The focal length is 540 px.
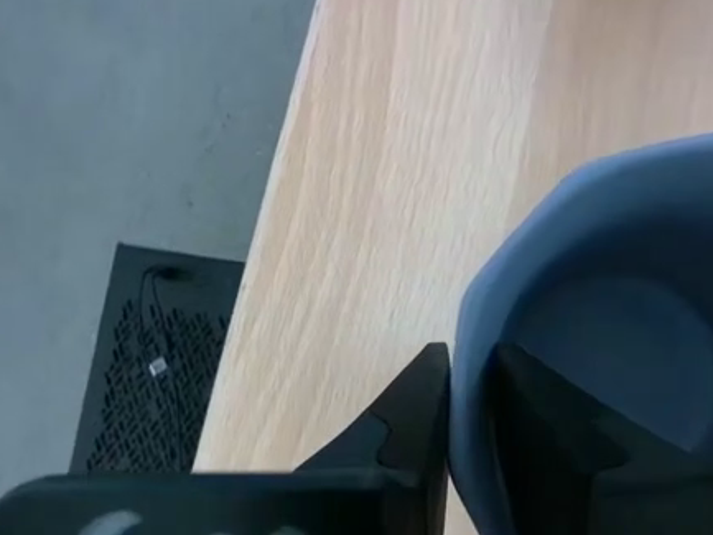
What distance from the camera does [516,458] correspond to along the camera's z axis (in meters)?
0.084

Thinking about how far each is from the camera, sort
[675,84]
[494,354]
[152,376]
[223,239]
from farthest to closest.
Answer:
[223,239] > [152,376] > [675,84] > [494,354]

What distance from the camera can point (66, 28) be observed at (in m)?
1.533

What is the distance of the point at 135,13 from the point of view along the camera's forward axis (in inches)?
58.18

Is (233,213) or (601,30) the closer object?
(601,30)

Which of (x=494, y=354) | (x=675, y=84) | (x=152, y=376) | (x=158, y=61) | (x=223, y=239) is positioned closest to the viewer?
(x=494, y=354)

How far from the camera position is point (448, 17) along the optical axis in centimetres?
19.1

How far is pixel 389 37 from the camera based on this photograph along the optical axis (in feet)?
0.643

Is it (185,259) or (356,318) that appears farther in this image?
(185,259)

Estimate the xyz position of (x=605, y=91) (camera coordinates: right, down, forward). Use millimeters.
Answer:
(85, -60, 174)

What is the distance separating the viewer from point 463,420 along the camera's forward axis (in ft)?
0.298

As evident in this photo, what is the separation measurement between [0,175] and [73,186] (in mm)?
229

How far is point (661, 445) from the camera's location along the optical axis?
0.195 feet

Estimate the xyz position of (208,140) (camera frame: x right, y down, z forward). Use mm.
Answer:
(-361, -313, 1371)

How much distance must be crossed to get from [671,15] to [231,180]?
124.6 cm

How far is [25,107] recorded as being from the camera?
1.536m

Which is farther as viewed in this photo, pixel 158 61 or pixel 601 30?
pixel 158 61

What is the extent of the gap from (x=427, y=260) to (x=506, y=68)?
0.074m

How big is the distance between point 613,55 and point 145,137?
1.412m

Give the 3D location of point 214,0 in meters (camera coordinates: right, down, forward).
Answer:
(-0.358, -0.685, 1.419)

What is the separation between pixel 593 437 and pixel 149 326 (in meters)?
0.691

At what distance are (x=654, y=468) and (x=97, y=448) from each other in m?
0.753

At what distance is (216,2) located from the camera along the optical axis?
4.651ft
